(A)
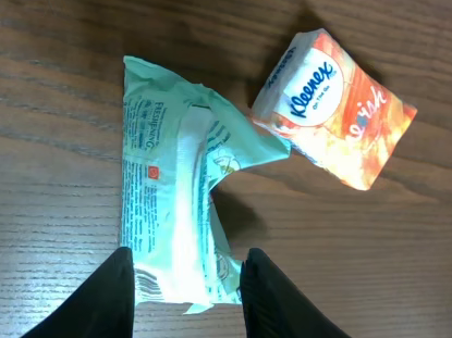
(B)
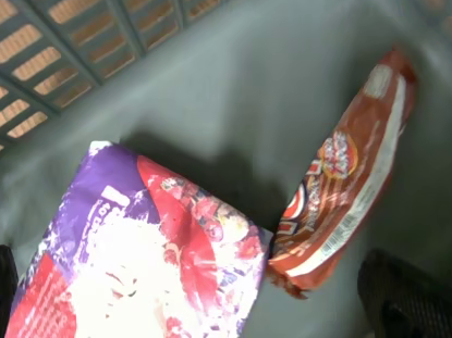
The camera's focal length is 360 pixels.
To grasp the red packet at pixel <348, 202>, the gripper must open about 0.05 m.
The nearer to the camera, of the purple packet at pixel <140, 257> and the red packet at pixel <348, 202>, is the purple packet.
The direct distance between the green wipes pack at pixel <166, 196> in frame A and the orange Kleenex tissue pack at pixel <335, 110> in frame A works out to 0.09 m.
